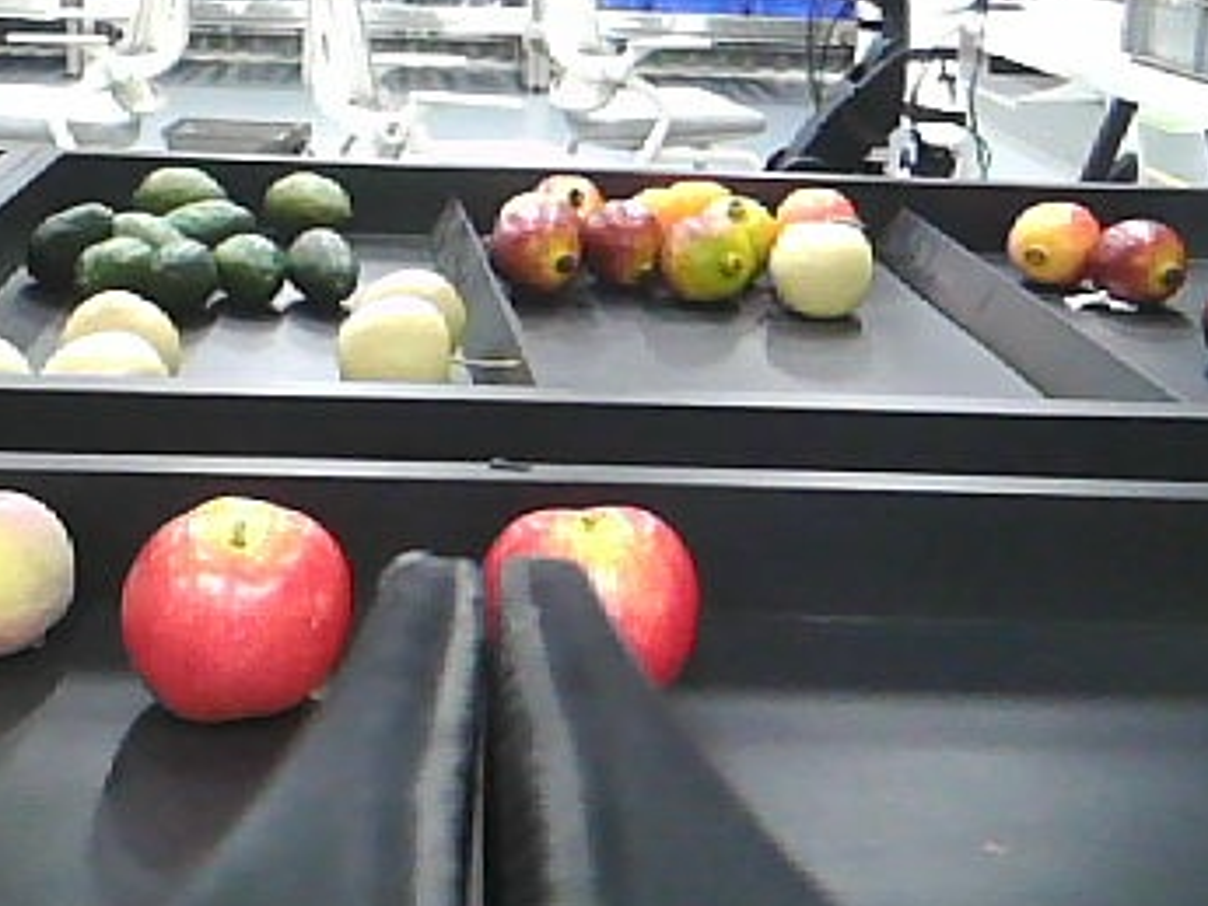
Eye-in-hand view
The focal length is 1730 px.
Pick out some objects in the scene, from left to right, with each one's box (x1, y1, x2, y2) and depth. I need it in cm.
1. pale yellow fruit: [42, 329, 172, 378], 101.3 cm
2. pale yellow fruit: [60, 290, 182, 371], 109.9 cm
3. red apple: [119, 497, 354, 721], 71.1 cm
4. pale yellow fruit: [336, 294, 452, 381], 108.6 cm
5. pale yellow fruit: [350, 266, 466, 346], 117.2 cm
6. red apple: [487, 192, 585, 294], 139.9 cm
7. red apple: [581, 199, 662, 287], 144.0 cm
8. pale yellow fruit: [767, 220, 875, 318], 137.5 cm
9. red apple: [1005, 199, 1103, 287], 148.3 cm
10. red apple: [1085, 217, 1190, 304], 143.4 cm

